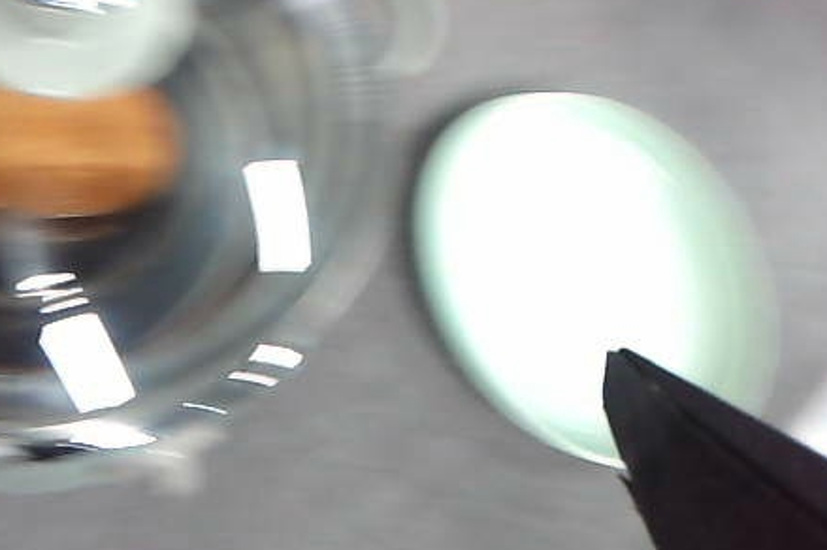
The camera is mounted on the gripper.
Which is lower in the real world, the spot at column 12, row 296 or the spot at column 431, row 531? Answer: The spot at column 431, row 531
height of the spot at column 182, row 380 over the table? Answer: ~5.2 in
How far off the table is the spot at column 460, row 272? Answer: ~0.0 in
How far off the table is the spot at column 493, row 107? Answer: ~0.6 in
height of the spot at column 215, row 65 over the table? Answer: ~1.9 in
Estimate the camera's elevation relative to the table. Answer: ~15.4 in
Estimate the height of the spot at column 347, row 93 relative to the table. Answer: ~5.2 in
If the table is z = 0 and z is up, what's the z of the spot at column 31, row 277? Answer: ~1.1 in
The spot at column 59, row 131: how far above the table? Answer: ~4.0 in
